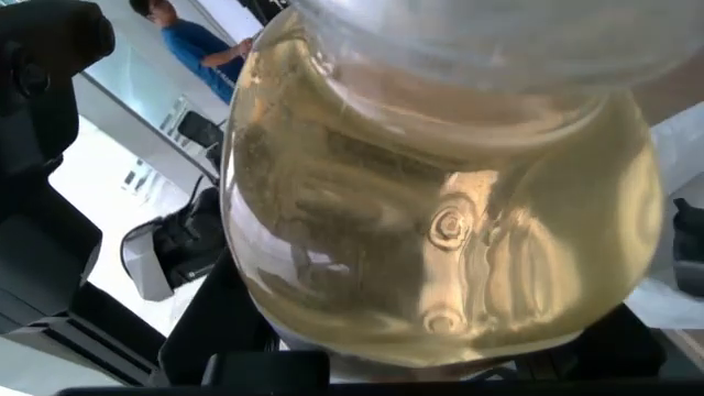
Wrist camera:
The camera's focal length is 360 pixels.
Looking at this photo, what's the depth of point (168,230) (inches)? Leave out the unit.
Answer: 22.9
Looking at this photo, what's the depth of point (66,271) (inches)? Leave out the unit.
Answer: 8.9
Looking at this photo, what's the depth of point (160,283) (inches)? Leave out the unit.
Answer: 23.4
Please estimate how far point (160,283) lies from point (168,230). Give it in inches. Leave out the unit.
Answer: 3.7
